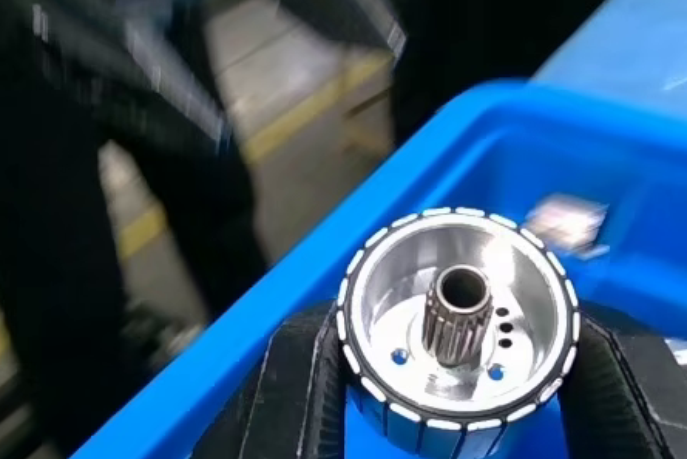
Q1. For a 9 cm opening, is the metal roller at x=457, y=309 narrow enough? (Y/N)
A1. Y

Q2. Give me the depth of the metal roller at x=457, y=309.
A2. 8.4 cm

